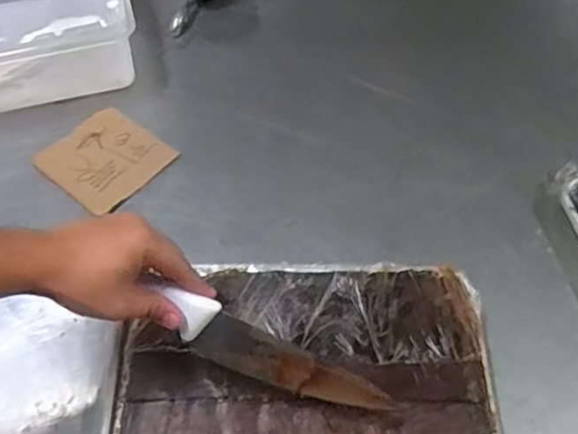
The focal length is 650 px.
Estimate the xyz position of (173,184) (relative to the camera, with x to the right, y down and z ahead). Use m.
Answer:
(-0.135, -0.038, 0.749)

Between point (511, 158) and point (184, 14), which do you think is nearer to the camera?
point (511, 158)

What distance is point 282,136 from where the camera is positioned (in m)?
0.79

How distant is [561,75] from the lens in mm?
845

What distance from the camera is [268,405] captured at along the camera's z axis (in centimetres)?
56.7

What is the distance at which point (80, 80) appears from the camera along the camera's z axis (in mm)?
796

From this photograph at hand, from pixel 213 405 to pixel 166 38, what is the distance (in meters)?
0.54

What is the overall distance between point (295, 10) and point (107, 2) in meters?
0.27

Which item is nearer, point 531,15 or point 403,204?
point 403,204

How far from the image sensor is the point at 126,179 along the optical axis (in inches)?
29.58

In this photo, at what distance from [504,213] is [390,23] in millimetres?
341

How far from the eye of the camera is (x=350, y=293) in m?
0.63

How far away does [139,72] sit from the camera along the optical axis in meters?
0.85

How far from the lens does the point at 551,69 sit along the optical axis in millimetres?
851

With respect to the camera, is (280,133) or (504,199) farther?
(280,133)

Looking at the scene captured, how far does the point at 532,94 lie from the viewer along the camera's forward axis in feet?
2.69

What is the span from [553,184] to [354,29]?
1.138 ft

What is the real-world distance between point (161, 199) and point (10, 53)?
238 mm

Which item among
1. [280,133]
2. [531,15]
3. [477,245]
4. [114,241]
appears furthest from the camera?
[531,15]

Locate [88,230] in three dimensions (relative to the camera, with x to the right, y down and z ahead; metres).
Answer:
(-0.153, 0.010, 0.489)

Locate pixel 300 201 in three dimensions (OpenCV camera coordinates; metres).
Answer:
(0.011, -0.017, 0.732)

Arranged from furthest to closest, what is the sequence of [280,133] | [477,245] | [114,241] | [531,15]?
[531,15]
[280,133]
[477,245]
[114,241]

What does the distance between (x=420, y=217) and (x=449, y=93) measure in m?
0.19
